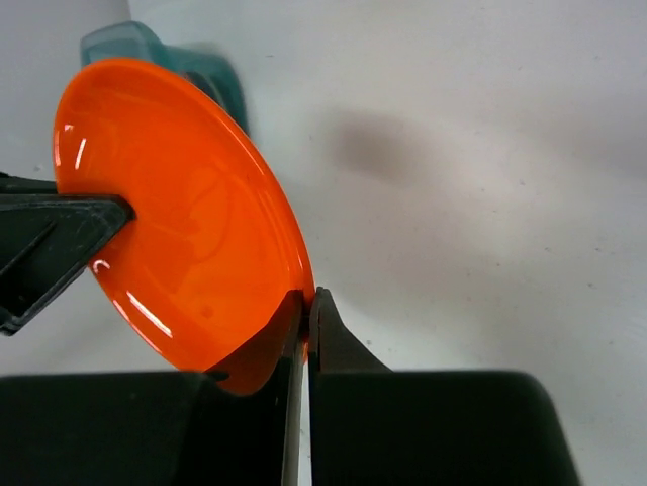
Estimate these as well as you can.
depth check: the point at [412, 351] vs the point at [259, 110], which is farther point at [259, 110]
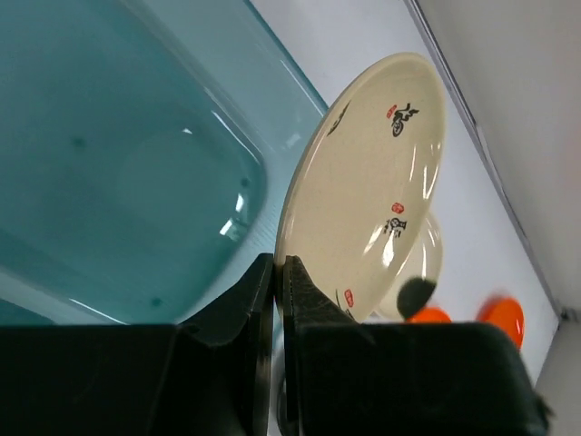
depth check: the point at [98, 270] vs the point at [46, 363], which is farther point at [98, 270]
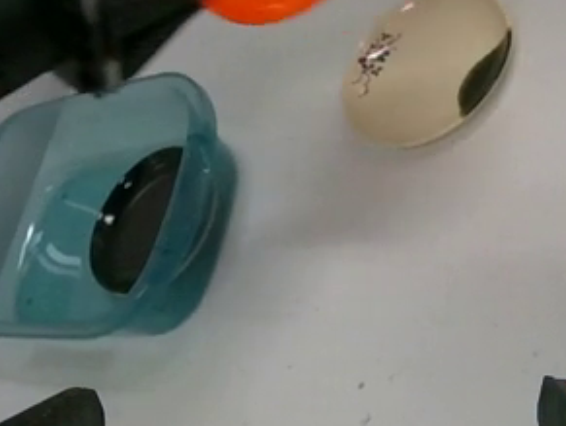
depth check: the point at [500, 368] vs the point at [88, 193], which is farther point at [88, 193]
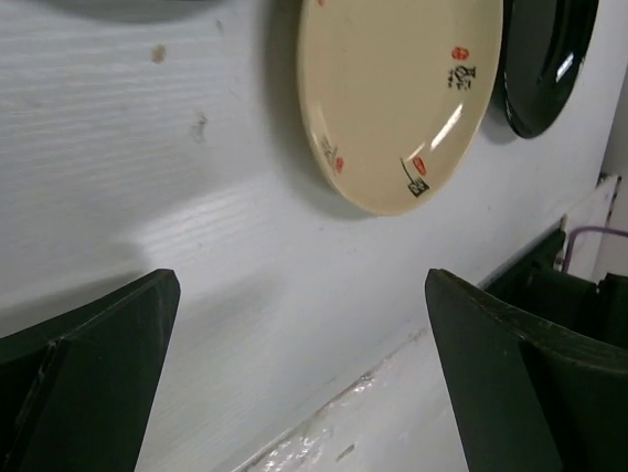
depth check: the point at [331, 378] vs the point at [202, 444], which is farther point at [331, 378]
